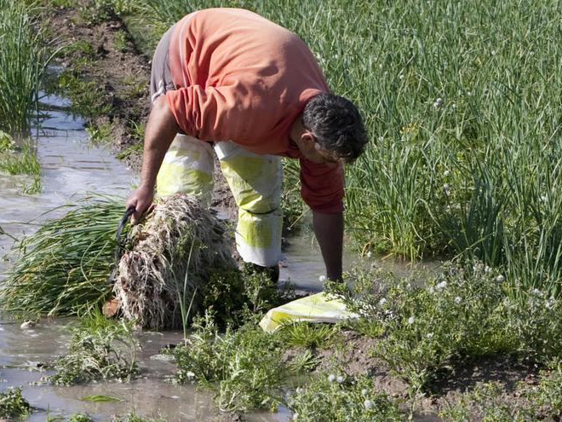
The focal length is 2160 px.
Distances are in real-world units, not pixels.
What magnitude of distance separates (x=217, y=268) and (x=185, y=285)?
0.74 meters

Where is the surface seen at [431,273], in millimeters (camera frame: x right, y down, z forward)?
(775, 321, 11127)

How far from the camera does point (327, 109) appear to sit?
27.6 ft

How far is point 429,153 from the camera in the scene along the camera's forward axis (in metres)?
11.8

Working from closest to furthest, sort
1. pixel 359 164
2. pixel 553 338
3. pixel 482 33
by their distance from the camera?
pixel 553 338 → pixel 359 164 → pixel 482 33

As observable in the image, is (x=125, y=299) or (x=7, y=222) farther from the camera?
(x=7, y=222)

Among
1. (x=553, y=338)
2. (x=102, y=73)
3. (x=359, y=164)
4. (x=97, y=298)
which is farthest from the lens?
(x=102, y=73)

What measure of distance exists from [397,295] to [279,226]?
175cm

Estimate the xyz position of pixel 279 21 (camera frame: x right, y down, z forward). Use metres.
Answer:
(-0.01, -1.48, 16.86)

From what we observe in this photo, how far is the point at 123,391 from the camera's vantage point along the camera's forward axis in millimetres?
8077

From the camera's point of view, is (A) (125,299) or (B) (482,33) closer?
(A) (125,299)

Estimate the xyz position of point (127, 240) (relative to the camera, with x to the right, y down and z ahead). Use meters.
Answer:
(-0.67, 0.13, 9.46)

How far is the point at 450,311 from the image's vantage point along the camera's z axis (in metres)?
7.99

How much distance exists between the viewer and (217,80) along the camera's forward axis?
886 cm

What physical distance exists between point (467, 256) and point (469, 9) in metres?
7.58

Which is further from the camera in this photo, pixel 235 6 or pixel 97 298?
pixel 235 6

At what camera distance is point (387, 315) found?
8.42m

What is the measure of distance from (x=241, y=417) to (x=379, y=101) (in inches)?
197

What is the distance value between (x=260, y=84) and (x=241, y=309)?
4.58ft

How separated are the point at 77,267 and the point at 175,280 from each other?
65 cm

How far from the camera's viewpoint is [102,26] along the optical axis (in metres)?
20.9

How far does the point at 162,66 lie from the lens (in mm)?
9756

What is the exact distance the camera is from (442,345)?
786cm
